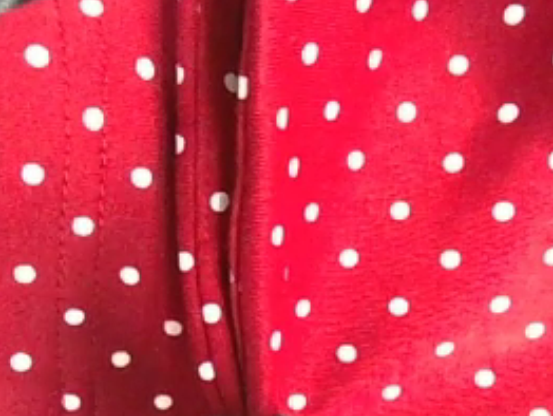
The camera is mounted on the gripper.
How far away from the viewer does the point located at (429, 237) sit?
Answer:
5.5 inches
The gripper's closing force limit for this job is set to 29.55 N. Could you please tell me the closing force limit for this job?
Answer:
29.55 N
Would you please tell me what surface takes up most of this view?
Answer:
Most of the view is taken up by red cloth with white polka dots.
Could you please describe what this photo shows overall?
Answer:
The photo is a close-up of red fabric with white polka dots, which fills nearly the whole view. Folds run down the fabric left of the centre, and lines of stitching can be seen on the left side. The right side looks brighter than the darker left side.
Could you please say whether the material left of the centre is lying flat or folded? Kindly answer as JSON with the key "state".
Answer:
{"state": "folded"}
